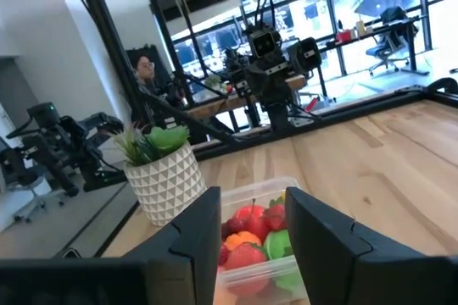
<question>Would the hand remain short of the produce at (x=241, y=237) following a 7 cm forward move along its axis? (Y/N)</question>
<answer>Y</answer>
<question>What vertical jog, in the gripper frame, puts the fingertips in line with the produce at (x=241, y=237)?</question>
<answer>14.8 cm down</answer>
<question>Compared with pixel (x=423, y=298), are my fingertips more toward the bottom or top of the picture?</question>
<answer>top</answer>
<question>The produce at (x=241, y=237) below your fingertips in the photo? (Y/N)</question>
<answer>Y</answer>
